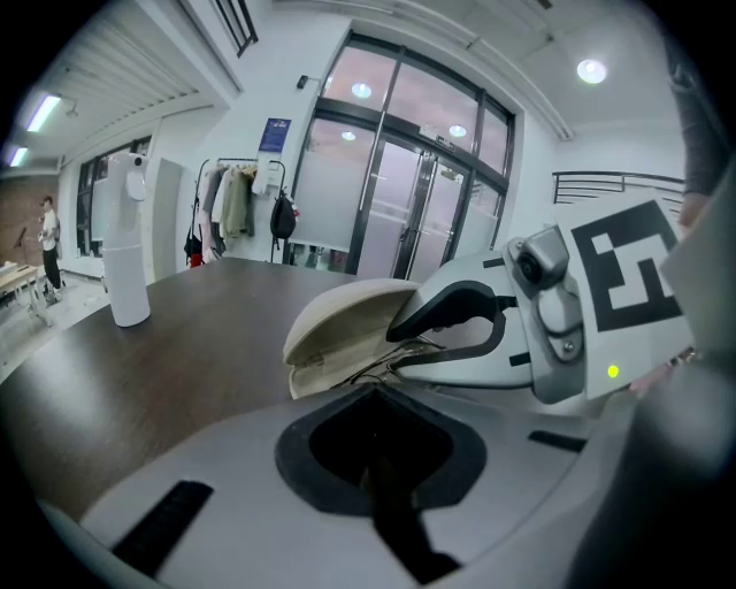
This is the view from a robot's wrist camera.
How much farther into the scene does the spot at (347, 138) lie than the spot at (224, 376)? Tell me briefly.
The gap is 5.5 feet.
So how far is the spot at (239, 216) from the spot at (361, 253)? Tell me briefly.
5.1 feet
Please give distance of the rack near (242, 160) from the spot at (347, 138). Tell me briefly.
My estimate is 4.4 feet.
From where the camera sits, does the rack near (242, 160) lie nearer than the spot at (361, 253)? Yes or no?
Yes.
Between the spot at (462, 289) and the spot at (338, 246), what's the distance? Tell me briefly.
It's about 7.8 feet.
